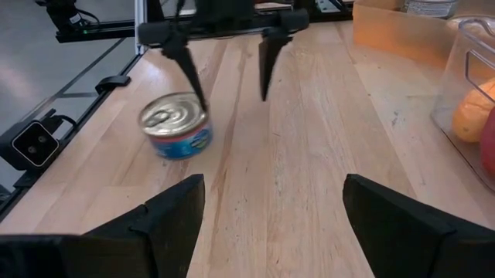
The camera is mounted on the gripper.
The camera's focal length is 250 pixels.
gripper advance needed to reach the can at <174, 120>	18.1 cm
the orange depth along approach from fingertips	14.8 cm
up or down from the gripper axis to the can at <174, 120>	Down
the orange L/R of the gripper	Right
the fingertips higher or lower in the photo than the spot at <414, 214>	Higher
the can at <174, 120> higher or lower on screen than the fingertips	Higher
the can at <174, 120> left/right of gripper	Left
